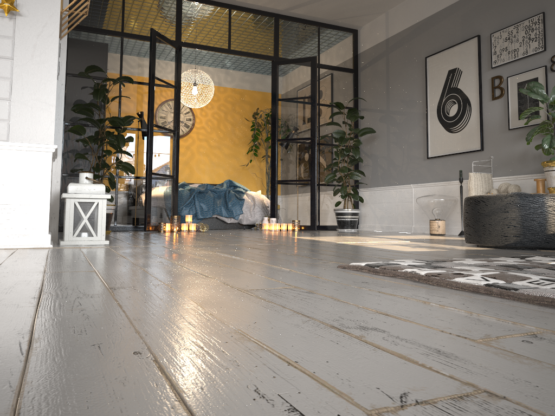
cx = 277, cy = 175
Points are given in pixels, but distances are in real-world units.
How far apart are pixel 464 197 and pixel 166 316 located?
4.82 meters

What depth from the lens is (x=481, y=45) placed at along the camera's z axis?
5061 mm

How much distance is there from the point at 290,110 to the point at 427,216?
2.33 metres

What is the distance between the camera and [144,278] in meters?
1.47

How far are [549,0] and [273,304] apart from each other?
4.56 m

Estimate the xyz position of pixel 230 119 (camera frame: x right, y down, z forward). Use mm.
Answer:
(-890, -1060, 9098)

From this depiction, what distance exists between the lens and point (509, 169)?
4.68m

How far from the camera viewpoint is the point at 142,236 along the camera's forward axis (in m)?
4.19

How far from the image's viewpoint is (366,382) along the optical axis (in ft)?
1.84

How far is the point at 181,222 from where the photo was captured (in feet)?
20.8

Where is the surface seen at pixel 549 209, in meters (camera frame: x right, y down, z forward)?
(1.61, 0.21, 2.84)

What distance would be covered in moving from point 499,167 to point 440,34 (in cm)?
181

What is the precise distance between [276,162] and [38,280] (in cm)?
512

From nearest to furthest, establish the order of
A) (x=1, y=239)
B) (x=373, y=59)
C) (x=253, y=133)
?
(x=1, y=239)
(x=373, y=59)
(x=253, y=133)

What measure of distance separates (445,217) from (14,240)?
4.07 m

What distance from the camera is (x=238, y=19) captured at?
6416mm

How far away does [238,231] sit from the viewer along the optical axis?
5889 millimetres

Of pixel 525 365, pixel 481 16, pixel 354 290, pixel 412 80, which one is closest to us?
pixel 525 365

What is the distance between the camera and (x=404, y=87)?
6.18 metres

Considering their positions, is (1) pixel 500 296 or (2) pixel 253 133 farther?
(2) pixel 253 133

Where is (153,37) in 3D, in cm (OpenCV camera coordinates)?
(-142, -157, 546)

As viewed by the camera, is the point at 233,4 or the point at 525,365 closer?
the point at 525,365

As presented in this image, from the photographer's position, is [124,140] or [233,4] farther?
[233,4]
